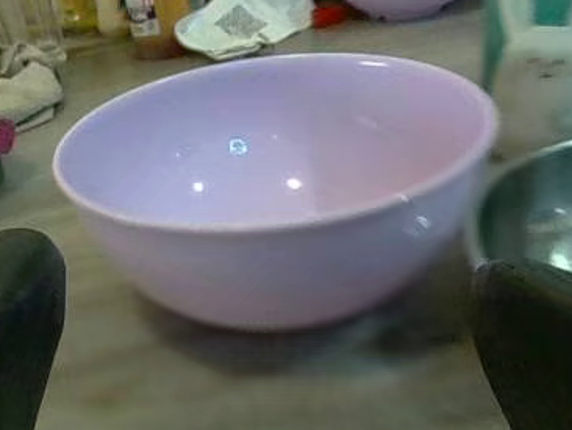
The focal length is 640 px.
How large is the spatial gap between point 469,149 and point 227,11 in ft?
1.363

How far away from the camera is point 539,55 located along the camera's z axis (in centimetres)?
25.9

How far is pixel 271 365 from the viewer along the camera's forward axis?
0.677 feet

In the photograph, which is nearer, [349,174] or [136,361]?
[136,361]

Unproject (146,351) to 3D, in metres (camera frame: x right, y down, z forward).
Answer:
(-0.049, 0.047, 0.218)

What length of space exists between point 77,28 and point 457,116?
1.744 ft

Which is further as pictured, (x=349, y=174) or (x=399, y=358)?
(x=349, y=174)

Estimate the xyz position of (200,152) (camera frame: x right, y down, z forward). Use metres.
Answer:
(-0.037, -0.027, 0.272)

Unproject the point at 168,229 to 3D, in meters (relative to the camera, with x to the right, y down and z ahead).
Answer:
(-0.030, 0.003, 0.159)

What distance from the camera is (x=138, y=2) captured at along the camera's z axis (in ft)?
1.717

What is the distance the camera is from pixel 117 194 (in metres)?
0.231

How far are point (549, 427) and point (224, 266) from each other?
0.325 ft

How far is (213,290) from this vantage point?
0.579ft

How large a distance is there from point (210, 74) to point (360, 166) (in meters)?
0.079

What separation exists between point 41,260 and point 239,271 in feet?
0.280

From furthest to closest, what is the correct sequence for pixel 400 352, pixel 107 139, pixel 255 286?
pixel 107 139 → pixel 400 352 → pixel 255 286

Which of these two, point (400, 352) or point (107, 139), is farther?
point (107, 139)

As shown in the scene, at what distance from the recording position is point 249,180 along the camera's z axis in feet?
0.892

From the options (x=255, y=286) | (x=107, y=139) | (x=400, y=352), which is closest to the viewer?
(x=255, y=286)

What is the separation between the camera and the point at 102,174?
229 millimetres

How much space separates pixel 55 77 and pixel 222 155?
0.859ft

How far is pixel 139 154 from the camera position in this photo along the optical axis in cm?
25.3

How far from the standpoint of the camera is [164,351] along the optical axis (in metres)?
0.217
